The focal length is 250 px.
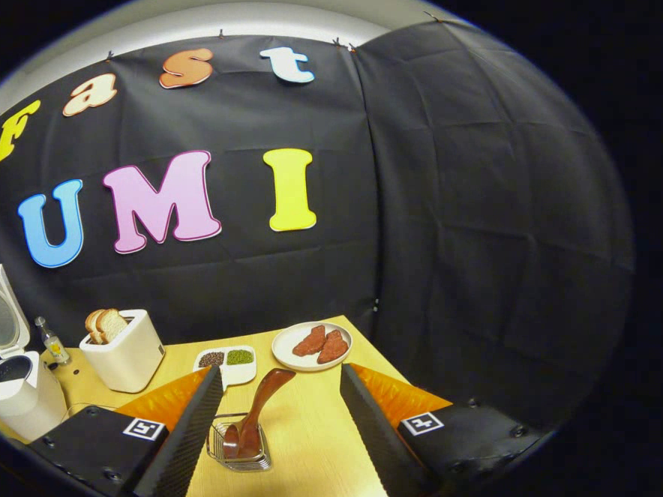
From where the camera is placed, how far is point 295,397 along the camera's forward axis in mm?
375

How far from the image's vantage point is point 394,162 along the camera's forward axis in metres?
0.870

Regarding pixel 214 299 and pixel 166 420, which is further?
pixel 214 299

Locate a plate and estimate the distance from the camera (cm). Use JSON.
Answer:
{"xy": [312, 345], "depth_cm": 53.1}

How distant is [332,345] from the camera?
51.9cm

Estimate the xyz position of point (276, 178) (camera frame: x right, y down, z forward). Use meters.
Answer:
(-0.169, -0.259, 0.737)

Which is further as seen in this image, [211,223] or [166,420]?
[211,223]

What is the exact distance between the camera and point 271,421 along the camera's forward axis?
0.305m

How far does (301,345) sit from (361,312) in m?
0.466

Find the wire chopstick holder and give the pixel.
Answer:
[241,445]

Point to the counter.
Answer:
(314, 452)

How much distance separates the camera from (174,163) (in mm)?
574

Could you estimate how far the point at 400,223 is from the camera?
87.1 cm

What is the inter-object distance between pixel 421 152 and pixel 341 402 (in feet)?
2.873

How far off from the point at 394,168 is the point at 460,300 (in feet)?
1.918

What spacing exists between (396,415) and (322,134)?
0.923m

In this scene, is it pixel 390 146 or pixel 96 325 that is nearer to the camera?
pixel 96 325

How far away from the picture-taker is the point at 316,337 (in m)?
0.558

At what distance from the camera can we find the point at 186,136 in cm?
57.8

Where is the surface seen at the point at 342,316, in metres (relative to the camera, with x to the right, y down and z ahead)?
(0.038, 0.225, 0.683)
